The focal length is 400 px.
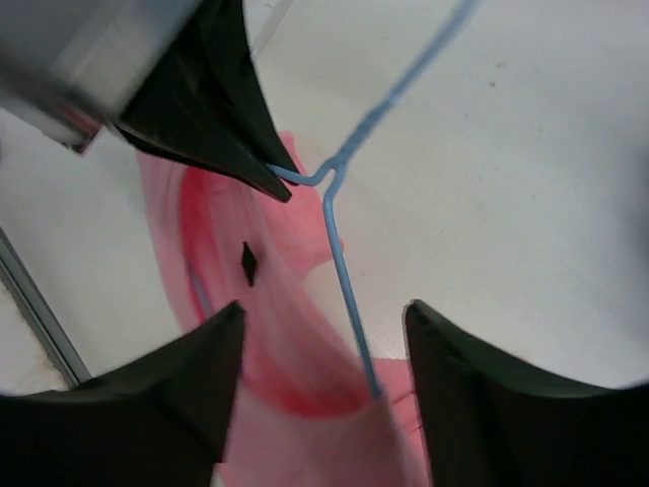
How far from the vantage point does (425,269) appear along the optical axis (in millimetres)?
361

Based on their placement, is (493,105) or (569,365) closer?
(569,365)

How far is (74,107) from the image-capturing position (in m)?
0.100

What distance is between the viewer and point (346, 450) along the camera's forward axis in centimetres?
28.7

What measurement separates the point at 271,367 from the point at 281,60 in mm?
336

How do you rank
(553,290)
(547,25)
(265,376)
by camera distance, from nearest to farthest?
(265,376) < (553,290) < (547,25)

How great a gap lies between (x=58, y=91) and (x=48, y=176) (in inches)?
16.68

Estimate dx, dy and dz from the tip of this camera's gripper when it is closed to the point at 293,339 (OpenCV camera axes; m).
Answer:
(-0.023, 0.049, 0.165)

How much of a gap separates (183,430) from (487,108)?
41.4cm

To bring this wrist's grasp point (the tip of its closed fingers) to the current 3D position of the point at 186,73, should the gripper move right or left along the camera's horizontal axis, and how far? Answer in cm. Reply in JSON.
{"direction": "left", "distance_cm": 4.1}

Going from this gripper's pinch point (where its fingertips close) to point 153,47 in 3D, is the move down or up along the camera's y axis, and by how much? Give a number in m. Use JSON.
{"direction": "up", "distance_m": 0.075}

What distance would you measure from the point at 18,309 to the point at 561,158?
1.799 ft

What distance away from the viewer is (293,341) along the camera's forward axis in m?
0.313

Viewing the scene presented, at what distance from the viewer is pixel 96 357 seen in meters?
0.373

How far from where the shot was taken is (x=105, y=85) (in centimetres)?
9.9

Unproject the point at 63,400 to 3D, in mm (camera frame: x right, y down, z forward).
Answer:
(-40, 23, 60)

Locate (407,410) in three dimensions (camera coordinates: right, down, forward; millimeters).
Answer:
(64, 127, 309)

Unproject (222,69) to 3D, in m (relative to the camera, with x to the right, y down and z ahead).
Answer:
(-0.034, -0.060, 0.134)

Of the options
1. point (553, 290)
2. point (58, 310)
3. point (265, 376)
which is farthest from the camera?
point (58, 310)

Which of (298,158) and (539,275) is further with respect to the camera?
(298,158)

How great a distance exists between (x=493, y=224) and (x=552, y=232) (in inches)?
2.04

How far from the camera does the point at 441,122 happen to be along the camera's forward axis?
403mm

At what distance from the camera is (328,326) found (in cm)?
35.3

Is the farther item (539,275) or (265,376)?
(539,275)

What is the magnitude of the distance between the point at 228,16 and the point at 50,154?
1.415 ft

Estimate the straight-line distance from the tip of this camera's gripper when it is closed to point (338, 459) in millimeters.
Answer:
190

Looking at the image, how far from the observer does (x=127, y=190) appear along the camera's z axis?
423mm
